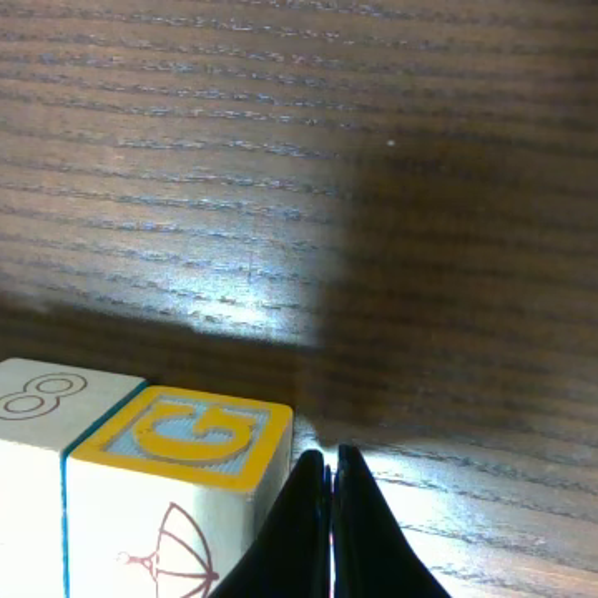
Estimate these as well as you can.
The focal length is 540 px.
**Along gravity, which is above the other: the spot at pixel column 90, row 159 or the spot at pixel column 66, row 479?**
spot at pixel column 66, row 479

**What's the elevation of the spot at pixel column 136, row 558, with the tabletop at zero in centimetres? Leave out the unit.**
3.0

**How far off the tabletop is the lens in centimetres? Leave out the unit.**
9.6

